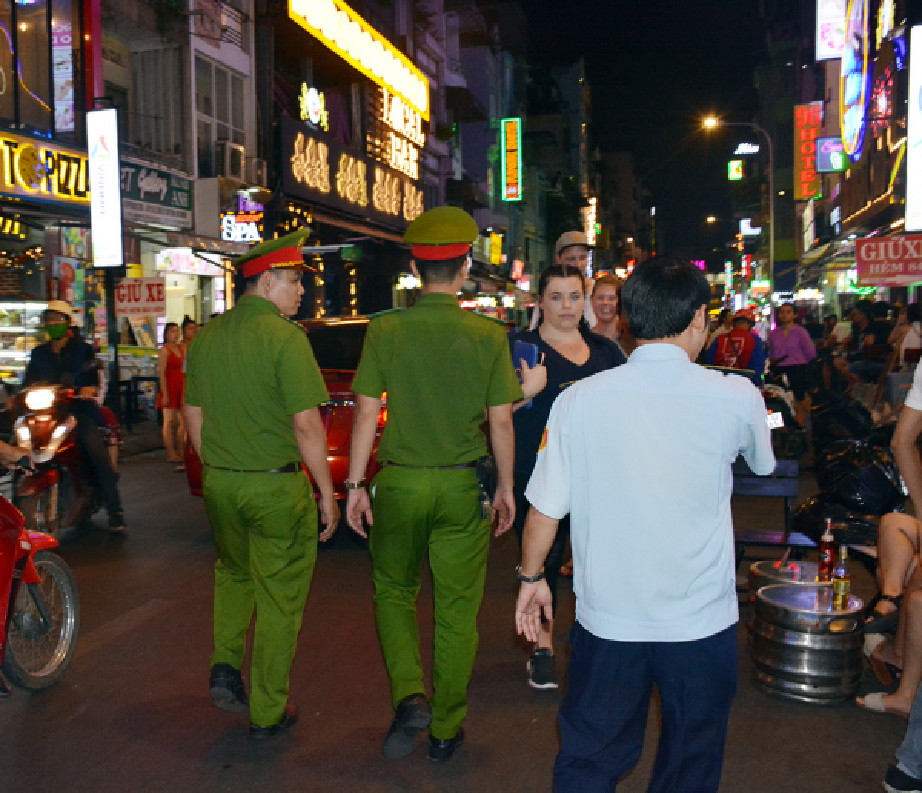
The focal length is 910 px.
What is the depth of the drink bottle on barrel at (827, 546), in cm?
470.3
